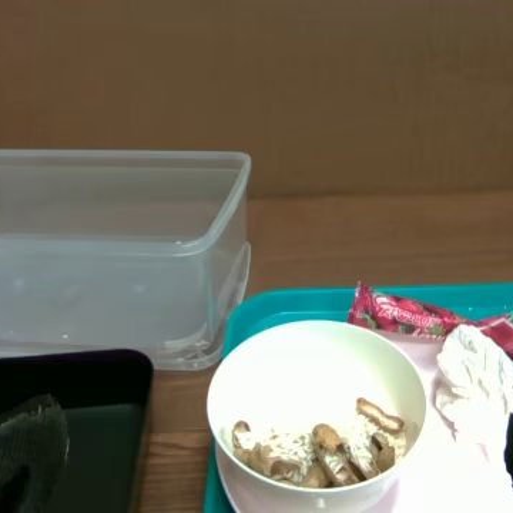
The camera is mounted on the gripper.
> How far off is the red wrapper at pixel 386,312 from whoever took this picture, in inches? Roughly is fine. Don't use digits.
twelve inches
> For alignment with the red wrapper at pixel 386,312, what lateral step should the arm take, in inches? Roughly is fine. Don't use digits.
three inches right
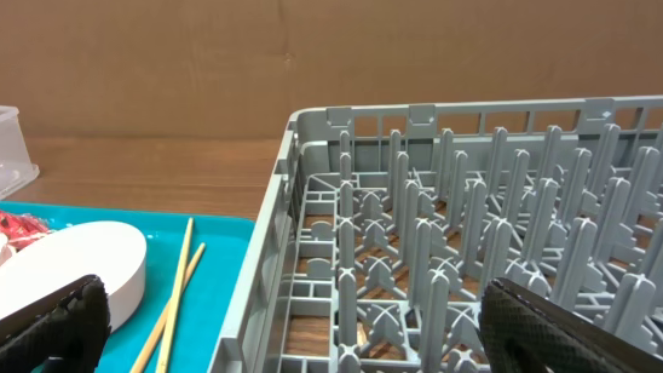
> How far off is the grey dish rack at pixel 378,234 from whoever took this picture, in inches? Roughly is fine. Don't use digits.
fourteen inches
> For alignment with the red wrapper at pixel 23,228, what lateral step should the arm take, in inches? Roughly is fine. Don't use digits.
eleven inches left
